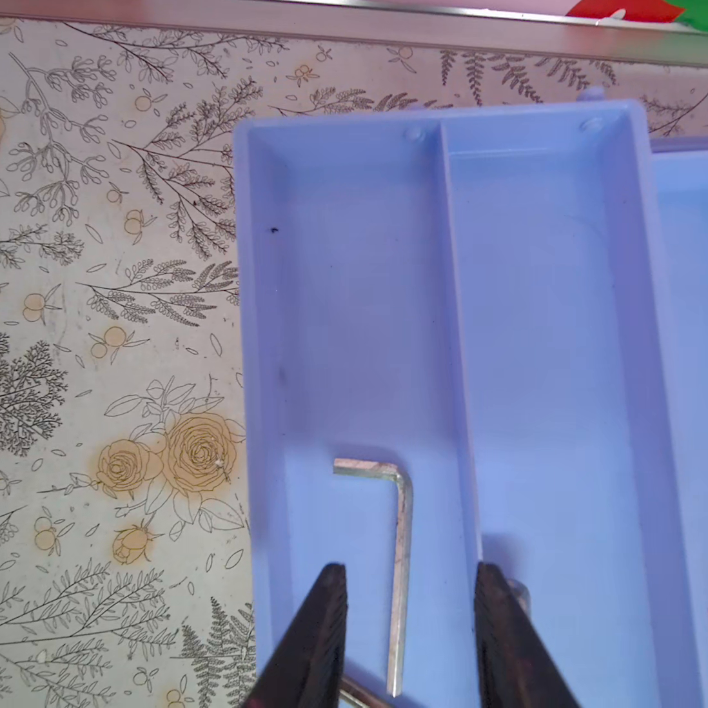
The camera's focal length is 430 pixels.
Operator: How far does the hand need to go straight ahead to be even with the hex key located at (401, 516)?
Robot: Looks like 3.7 centimeters.
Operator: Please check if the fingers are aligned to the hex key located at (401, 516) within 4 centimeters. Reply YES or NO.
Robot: YES
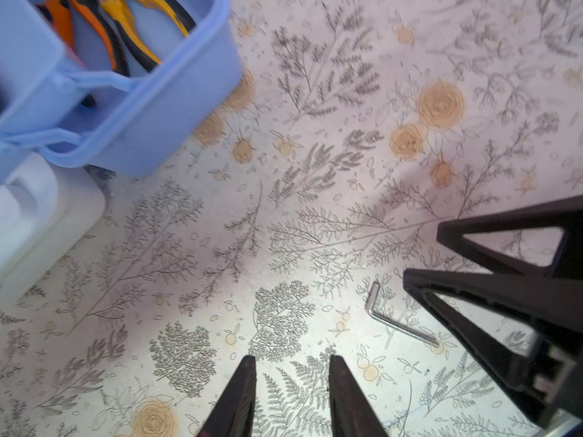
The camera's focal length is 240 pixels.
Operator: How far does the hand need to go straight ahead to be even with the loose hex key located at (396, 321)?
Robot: Looks like 8.7 centimeters.
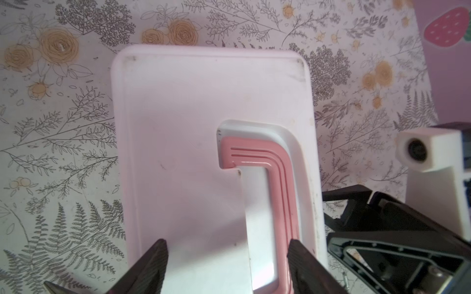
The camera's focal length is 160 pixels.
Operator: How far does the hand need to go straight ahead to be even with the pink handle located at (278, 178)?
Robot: Looks like 4.0 centimeters.
